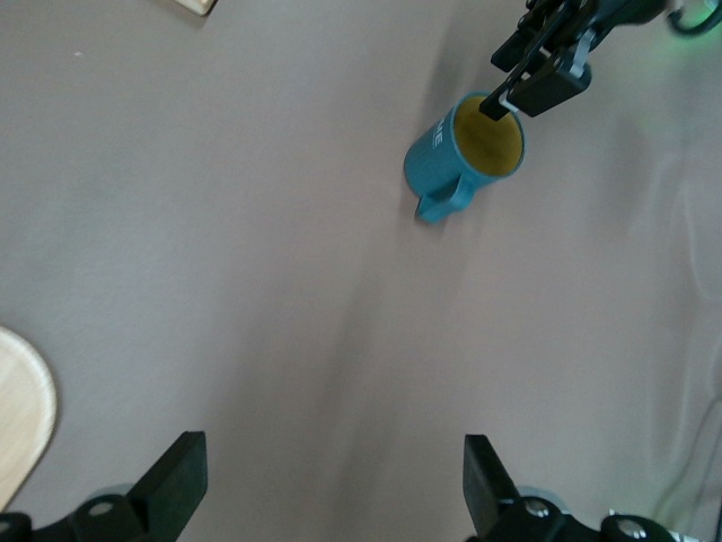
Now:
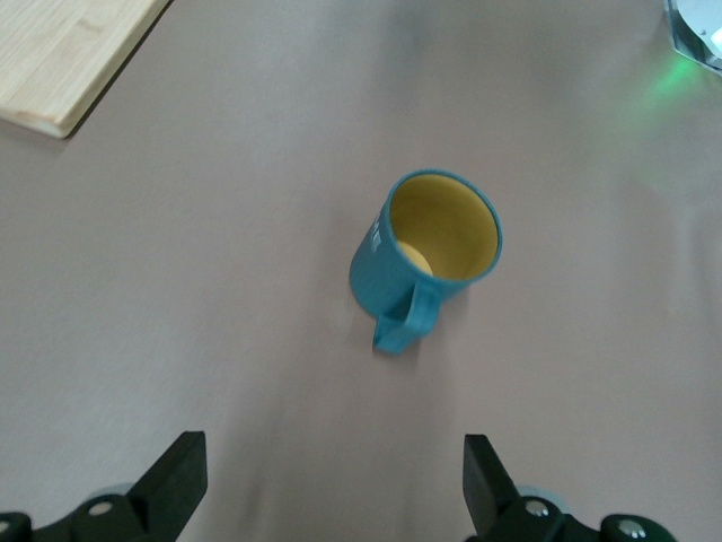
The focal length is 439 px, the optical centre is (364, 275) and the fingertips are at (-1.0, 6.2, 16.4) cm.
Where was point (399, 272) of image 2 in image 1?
[451, 164]
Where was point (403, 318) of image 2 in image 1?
[447, 198]
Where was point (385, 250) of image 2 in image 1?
[444, 147]
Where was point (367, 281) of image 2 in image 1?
[420, 169]
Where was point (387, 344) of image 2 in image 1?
[429, 215]
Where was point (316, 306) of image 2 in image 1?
[378, 180]
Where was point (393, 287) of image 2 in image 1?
[442, 175]
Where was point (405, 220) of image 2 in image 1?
[462, 128]
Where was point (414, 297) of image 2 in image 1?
[459, 183]
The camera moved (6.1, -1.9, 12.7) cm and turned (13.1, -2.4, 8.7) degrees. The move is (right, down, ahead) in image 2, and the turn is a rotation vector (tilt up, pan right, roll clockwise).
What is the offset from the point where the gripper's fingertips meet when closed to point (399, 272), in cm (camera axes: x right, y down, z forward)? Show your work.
Match in image 1: (451, 164)
Lens distortion: small
Without the rotation = (451, 164) rotated by (-13.1, 2.4, -8.7) degrees = (457, 253)
Shift in x = 457 - 399 = 58 px
Pixels from centre = 457 - 364 = 93 px
Depth = (focal length * move right - pixels from centre * move ahead) / shift = (439 * 6.1 - 93 * 12.7) / 58 = (2677.9 - 1181.1) / 58 = 1496.8 / 58 = 25.8 cm
Right of the camera = (x - centre x) * depth / focal length = (399 - 364) * 25.8 / 439 = 2.1 cm
Down from the camera = (y - centre y) * depth / focal length = (272 - 275) * 25.8 / 439 = -0.2 cm
Offset = (right, down, depth) - fingertips = (2.1, -0.2, 25.8) - (-1.0, 6.2, 16.4) = (3.1, -6.4, 9.4) cm
Would closing now pinch that exact spot? no
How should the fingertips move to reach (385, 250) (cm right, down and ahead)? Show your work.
Match in image 1: (444, 147)
Lens distortion: small
Without the rotation = (444, 147) rotated by (-13.1, 2.4, -8.7) degrees = (447, 238)
Shift in x = 447 - 385 = 62 px
Pixels from centre = 447 - 364 = 83 px
Depth = (focal length * move right - pixels from centre * move ahead) / shift = (439 * 6.1 - 83 * 12.7) / 62 = (2677.9 - 1054.1) / 62 = 1623.8 / 62 = 26.2 cm
Right of the camera = (x - centre x) * depth / focal length = (385 - 364) * 26.2 / 439 = 1.3 cm
Down from the camera = (y - centre y) * depth / focal length = (250 - 275) * 26.2 / 439 = -1.5 cm
Offset = (right, down, depth) - fingertips = (1.3, -1.5, 26.2) - (-1.0, 6.2, 16.4) = (2.3, -7.7, 9.8) cm
Would closing now pinch that exact spot? no
